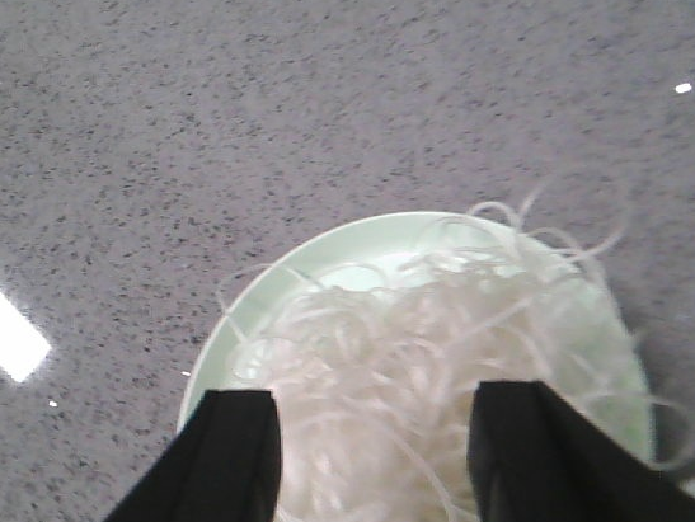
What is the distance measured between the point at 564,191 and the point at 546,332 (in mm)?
74

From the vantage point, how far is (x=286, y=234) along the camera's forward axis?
0.308m

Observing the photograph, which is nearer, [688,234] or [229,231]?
[688,234]

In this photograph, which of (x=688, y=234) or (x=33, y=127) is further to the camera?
(x=33, y=127)

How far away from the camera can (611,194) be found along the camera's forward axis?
0.282 meters

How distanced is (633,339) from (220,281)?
0.186 metres

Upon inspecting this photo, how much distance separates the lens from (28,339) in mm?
313

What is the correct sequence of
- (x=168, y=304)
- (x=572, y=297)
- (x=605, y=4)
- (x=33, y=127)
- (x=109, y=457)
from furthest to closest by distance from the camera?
1. (x=33, y=127)
2. (x=605, y=4)
3. (x=168, y=304)
4. (x=109, y=457)
5. (x=572, y=297)

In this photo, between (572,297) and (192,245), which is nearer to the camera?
(572,297)

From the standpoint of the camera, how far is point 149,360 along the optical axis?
11.62 inches

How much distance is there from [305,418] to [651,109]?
0.215 metres

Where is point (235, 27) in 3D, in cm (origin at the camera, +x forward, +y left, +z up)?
(37.4, 6.6, 13.8)

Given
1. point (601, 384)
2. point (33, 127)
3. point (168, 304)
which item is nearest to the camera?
point (601, 384)

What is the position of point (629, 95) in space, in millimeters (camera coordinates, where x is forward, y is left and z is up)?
(302, -136, 80)

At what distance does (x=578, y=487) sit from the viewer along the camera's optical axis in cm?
8.0

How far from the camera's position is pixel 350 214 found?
0.305 meters

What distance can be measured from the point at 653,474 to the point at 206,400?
0.068 meters

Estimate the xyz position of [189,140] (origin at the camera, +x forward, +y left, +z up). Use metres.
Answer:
(0.345, 0.086, 0.066)

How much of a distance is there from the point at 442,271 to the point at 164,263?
0.140 metres

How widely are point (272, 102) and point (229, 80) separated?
3.2 cm

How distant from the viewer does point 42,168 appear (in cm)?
35.8

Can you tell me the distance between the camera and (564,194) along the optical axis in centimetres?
28.5

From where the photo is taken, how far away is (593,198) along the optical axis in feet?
0.926
